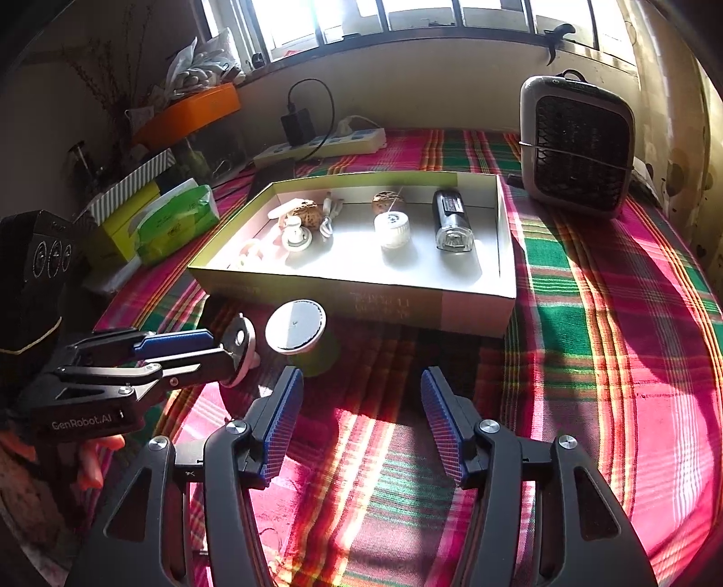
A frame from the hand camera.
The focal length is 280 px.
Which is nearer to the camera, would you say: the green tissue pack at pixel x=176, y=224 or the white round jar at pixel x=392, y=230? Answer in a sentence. Between the green tissue pack at pixel x=176, y=224 and the white round jar at pixel x=392, y=230, the one that comes first in depth is the white round jar.
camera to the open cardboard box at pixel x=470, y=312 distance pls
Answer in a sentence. The open cardboard box at pixel x=470, y=312 has a depth from the camera of 0.137 m.
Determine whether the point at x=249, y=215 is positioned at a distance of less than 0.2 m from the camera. No
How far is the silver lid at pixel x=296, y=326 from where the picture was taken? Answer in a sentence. The silver lid at pixel x=296, y=326 appears at a camera distance of 0.142 m.
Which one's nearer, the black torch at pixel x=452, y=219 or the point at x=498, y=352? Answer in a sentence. Depth-wise, of the black torch at pixel x=452, y=219 and the point at x=498, y=352, the nearer is the point at x=498, y=352.
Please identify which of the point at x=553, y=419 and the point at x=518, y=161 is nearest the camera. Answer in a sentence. For the point at x=553, y=419 versus the point at x=518, y=161, closer to the camera is the point at x=553, y=419.
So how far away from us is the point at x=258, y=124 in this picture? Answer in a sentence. From the viewpoint of this photo, the point at x=258, y=124 is 0.539 m away.
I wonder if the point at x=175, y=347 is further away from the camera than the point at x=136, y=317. No
